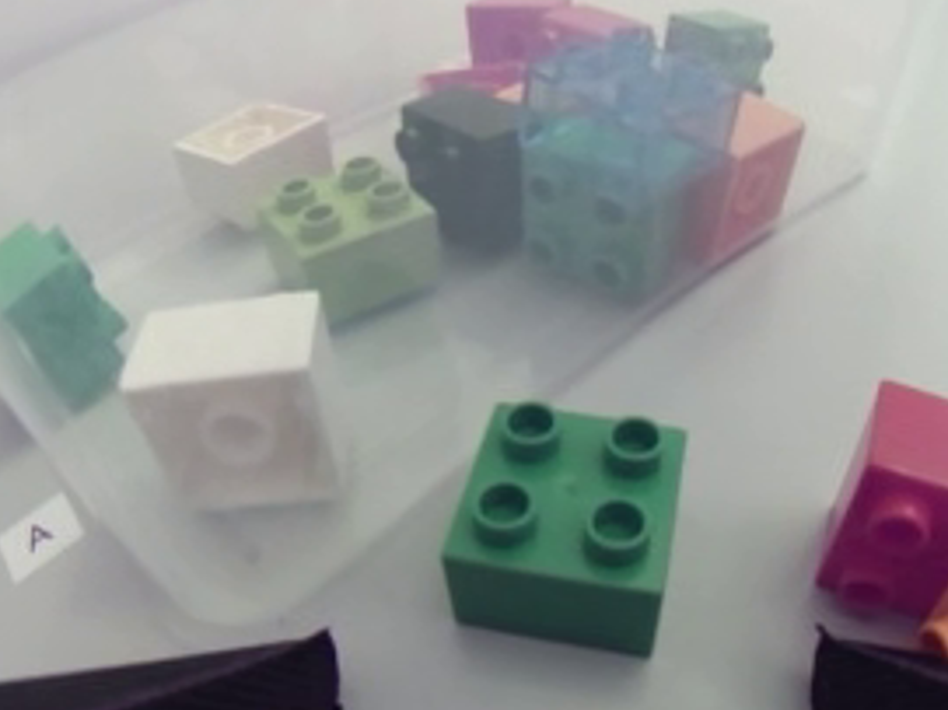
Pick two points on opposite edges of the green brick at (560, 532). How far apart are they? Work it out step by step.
Physical size ≈ 3.5 cm
Opposite edges: (540, 635), (583, 415)
Apparent size = √((583 − 540)² + (635 − 415)²) = 224 px
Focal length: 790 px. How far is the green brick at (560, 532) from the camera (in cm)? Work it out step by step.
Depth = focal length × physical size ÷ apparent size = 790 × 3.5 ÷ 224 = 12.3 cm
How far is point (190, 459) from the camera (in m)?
0.093
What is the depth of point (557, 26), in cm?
9.4
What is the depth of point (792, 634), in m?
0.122
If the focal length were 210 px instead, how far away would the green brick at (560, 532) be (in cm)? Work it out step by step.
Depth = focal length × physical size ÷ apparent size = 210 × 3.5 ÷ 224 = 3.3 cm
